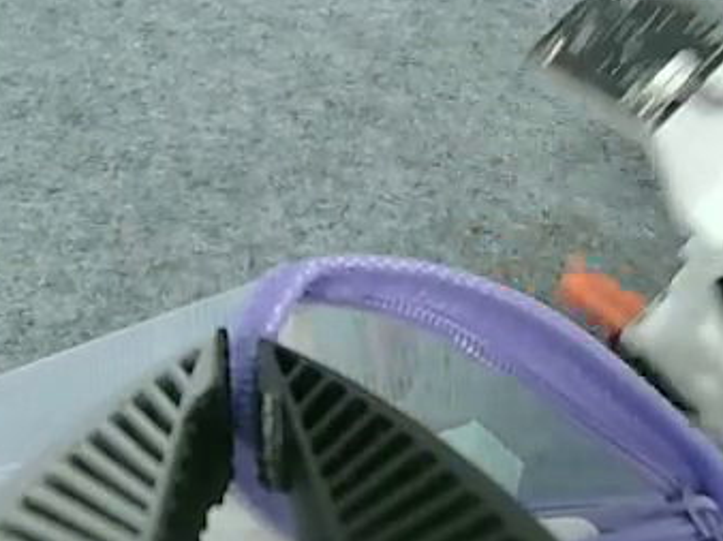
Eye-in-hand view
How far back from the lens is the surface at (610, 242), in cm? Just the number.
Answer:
32.3
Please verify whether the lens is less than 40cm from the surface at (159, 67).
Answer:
Yes
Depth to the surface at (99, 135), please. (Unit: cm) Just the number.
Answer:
30.2
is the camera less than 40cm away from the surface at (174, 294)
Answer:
Yes
